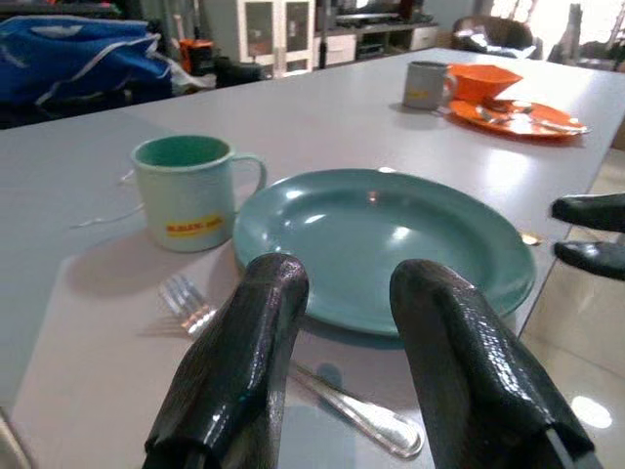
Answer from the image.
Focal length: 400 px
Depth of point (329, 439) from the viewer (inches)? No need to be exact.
Maybe 8 inches.
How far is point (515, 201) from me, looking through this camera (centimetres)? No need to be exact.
It's 43 centimetres away.
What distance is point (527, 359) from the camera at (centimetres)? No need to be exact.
I'd say 6 centimetres.
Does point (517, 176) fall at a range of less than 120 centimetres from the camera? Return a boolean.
True
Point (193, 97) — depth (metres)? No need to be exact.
About 0.72 metres.
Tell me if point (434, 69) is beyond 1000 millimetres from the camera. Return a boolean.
False
